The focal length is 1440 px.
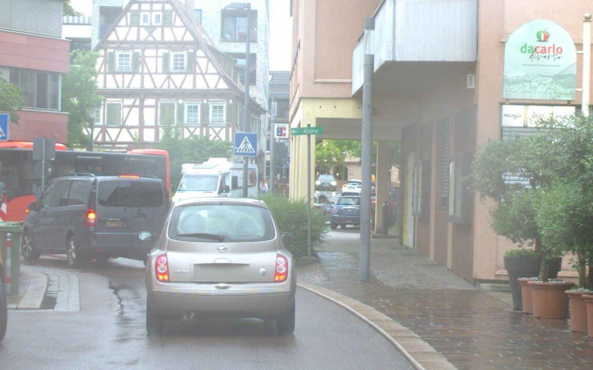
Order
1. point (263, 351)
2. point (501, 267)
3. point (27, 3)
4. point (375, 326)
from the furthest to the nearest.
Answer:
1. point (27, 3)
2. point (501, 267)
3. point (375, 326)
4. point (263, 351)

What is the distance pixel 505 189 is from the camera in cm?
1934

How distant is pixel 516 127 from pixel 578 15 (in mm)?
4349

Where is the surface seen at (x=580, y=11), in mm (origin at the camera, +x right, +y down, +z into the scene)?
(4628, -2818, 23592)

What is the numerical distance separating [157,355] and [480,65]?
37.0 ft

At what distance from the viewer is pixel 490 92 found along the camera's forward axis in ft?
77.6

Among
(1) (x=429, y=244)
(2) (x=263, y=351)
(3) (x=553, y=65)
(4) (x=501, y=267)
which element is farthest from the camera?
(1) (x=429, y=244)

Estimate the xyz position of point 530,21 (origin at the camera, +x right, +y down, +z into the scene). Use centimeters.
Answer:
(382, -265, 2359)

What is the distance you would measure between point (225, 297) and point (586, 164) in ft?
13.2

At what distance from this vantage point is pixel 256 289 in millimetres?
15174

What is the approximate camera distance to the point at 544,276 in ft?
64.2

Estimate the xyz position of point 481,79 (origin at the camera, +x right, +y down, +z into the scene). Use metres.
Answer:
(3.09, -1.75, 24.11)

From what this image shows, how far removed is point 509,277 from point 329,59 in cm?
1058

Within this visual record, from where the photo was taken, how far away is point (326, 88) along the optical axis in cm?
3270

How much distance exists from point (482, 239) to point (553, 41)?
206 inches

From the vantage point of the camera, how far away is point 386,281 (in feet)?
81.7

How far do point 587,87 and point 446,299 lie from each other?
15.1 ft

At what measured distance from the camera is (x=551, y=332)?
16067mm

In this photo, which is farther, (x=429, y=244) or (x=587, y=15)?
(x=429, y=244)

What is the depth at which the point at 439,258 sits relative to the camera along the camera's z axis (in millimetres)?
30389

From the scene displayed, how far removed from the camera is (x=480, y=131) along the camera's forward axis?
81.8 feet

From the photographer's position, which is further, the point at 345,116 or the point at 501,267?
the point at 345,116

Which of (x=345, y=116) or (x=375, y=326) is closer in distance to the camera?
(x=375, y=326)
